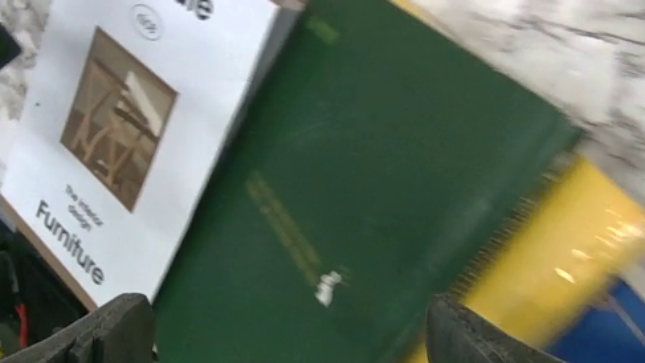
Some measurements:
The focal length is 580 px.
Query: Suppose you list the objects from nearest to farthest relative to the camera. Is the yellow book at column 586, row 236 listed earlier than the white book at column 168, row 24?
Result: yes
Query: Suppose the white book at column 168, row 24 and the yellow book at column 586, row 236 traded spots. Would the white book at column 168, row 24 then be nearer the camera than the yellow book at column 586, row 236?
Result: yes
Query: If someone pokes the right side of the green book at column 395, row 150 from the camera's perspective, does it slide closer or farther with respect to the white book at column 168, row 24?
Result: closer
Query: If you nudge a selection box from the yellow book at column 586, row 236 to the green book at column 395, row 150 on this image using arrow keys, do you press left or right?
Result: left
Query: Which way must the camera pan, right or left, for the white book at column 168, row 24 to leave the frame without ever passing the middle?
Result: right
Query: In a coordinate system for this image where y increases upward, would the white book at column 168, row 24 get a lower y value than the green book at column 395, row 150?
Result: no
